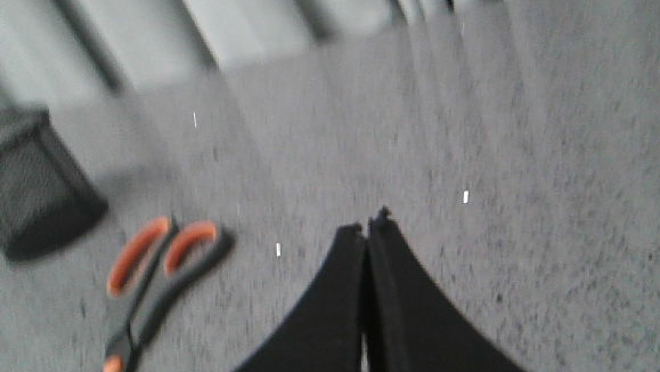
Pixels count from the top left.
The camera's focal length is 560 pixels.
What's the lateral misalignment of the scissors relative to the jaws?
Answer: 136 millimeters to the left
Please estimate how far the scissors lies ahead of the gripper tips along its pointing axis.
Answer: about 205 millimeters
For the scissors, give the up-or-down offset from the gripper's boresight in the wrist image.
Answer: 150 millimeters down
